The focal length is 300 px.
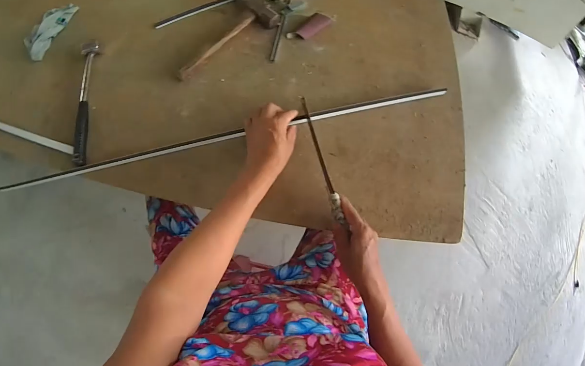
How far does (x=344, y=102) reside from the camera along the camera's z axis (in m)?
0.545

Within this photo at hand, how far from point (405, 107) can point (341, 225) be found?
0.274m

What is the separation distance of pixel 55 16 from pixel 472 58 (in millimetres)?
1686

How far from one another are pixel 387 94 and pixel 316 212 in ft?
0.884

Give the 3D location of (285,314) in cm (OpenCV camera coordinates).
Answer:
(-0.7, 18.1, 38.3)

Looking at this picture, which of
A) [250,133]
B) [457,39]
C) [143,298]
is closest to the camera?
[143,298]

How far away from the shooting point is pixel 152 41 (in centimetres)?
52.7

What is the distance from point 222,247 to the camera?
375 mm

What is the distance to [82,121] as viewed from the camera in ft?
1.557

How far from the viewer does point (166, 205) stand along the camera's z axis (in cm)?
56.6

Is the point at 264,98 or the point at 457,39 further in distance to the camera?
the point at 457,39

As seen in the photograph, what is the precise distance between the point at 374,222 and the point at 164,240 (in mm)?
385

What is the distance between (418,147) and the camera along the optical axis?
54.4 cm

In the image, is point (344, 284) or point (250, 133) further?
point (344, 284)

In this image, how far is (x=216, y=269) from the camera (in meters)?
0.367

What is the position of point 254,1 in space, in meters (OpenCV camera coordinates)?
(-0.075, -0.376, 0.538)

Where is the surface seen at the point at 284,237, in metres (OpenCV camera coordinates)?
(-0.025, 0.184, 1.005)

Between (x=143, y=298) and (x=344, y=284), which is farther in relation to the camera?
(x=344, y=284)

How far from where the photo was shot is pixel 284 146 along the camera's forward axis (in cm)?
45.0

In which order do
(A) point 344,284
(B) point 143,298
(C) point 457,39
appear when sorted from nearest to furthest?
1. (B) point 143,298
2. (A) point 344,284
3. (C) point 457,39

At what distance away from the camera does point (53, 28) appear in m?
0.493

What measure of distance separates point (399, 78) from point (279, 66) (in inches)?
9.71

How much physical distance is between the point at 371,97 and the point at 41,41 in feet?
2.600
